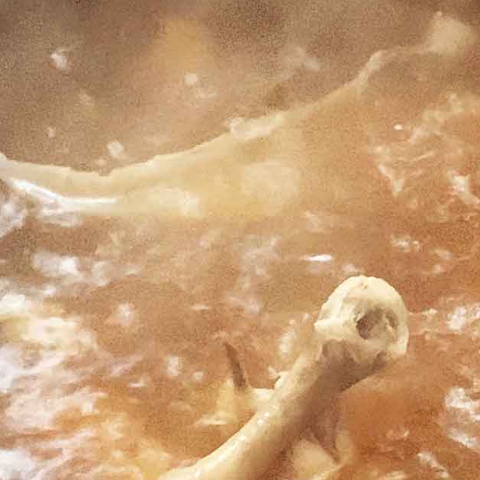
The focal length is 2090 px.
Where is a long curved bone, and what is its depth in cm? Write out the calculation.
Pixel: (220, 153)
Endpoints: (18, 194), (474, 43)
Apparent size = √((474 − 18)² + (194 − 43)²) = 480 px
Physical size ≈ 12.2 cm
Depth = focal length × physical size ÷ apparent size = 2090 × 12.2 ÷ 480 = 53.1 cm
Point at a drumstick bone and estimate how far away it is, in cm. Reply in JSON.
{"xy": [267, 433], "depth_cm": 46.8}
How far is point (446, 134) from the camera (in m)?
0.553
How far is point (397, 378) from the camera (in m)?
0.492
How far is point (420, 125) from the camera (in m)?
0.555
